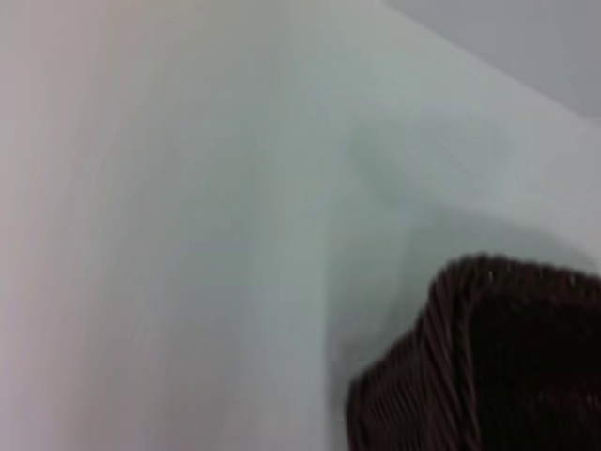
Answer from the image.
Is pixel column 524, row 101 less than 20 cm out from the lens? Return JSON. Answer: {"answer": false}
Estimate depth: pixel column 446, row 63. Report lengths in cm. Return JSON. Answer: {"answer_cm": 41.4}
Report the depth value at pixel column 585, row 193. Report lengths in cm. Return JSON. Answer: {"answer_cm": 44.8}
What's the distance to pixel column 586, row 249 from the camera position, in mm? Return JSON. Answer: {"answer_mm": 437}
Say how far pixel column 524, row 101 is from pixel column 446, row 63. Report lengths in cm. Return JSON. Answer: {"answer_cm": 7.6}
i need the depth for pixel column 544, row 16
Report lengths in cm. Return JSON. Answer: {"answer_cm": 38.7}
